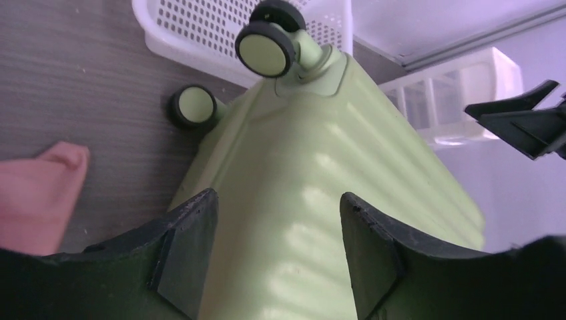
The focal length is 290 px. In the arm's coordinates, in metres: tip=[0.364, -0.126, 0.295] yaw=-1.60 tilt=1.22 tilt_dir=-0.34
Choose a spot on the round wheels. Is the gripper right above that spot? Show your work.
Round wheels: at (265, 49)
Going straight down, the gripper lands at: (137, 215)
Error right in the image ≈ 0.036 m
Error up in the image ≈ 0.136 m
Image right, in the arm's axes = (cos(yaw), sin(yaw)) = (cos(-1.60), sin(-1.60)) = (-0.029, -1.000)
Image up, in the arm's axes = (-sin(yaw), cos(yaw)) = (1.000, -0.029)
Move = error right × image right + error up × image up = 0.036 × (-0.029, -1.000) + 0.136 × (1.000, -0.029) = (0.135, -0.040) m
New position = tip + move = (0.364, -0.126) + (0.135, -0.040) = (0.499, -0.166) m
Length of the move = √(0.135² + (-0.040)²) = 0.141 m
Lined up (within 0.02 m)? 0.141 ≥ 0.02, so no
